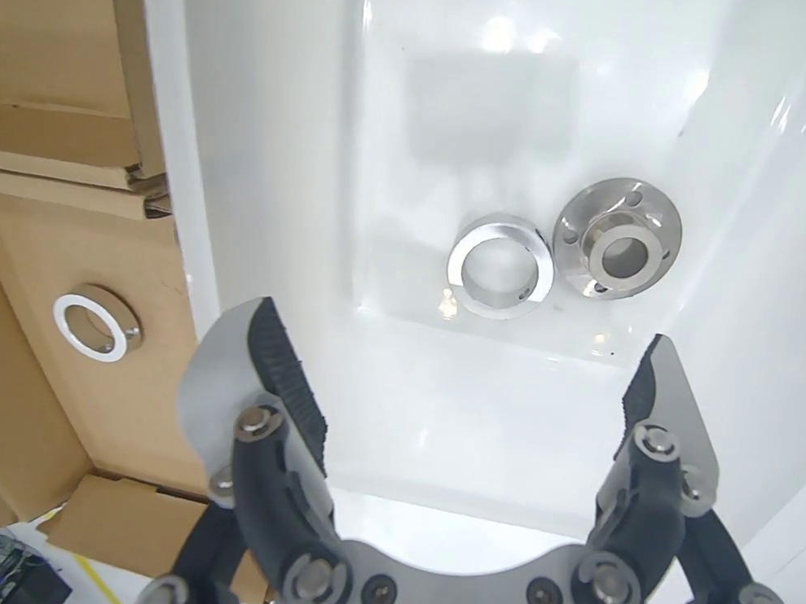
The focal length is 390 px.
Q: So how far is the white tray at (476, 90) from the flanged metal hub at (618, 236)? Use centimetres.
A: 8.3 cm or so.
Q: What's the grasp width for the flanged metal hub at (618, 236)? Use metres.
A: 0.053 m, roughly.
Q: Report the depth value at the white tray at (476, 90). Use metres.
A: About 0.156 m.
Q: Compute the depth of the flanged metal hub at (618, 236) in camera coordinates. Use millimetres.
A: Roughly 156 mm from the viewpoint.
